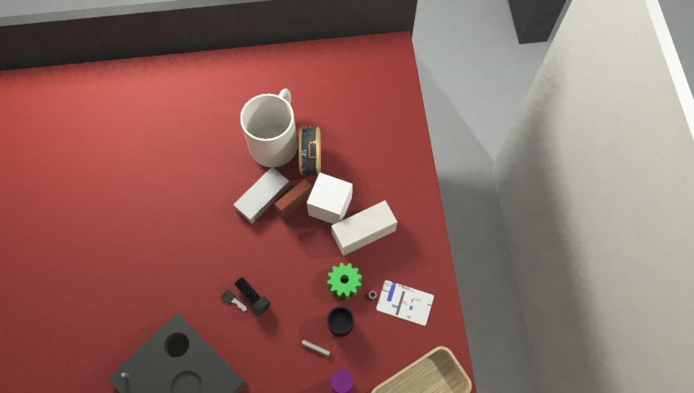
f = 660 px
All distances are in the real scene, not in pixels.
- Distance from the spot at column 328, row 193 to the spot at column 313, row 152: 7.5cm
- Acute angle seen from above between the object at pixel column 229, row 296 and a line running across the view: 36°
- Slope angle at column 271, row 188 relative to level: 0°
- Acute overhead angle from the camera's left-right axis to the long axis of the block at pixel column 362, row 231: 27°
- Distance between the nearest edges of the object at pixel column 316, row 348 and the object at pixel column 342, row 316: 2.7cm
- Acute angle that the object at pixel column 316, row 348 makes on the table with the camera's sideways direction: 24°
